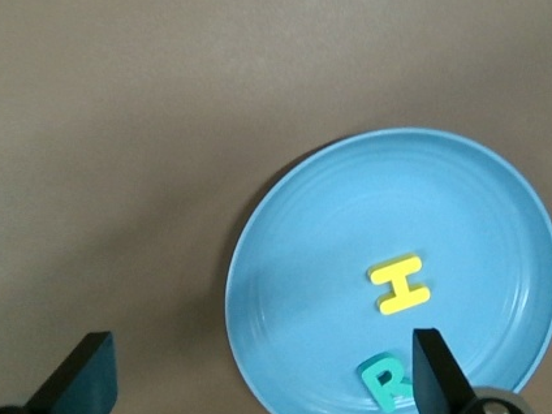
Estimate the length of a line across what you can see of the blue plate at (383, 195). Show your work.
True size ≈ 19.6 cm
Edge pixels: (241, 370), (539, 202)
Apparent size = √((539 − 241)² + (370 − 202)²) = 342 px
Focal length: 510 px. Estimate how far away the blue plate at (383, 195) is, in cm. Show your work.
Distance from the camera = focal length × true size / apparent size = 510 × 19.6 / 342 = 29.2 cm
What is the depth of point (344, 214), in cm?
29.7
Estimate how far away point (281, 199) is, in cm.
28.2
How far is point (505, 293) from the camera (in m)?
0.311
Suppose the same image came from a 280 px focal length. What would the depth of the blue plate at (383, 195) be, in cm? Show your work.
Distance from the camera = focal length × true size / apparent size = 280 × 19.6 / 342 = 16.0 cm
